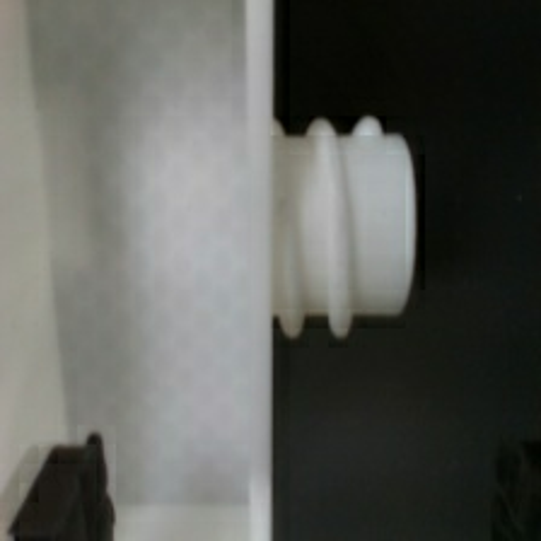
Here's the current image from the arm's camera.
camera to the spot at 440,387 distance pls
11.6 cm.
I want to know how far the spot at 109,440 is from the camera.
11.7 cm.
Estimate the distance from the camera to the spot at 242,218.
10.5 cm.
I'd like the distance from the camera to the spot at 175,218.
10.5 cm.
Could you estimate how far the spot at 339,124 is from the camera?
10.2 cm.
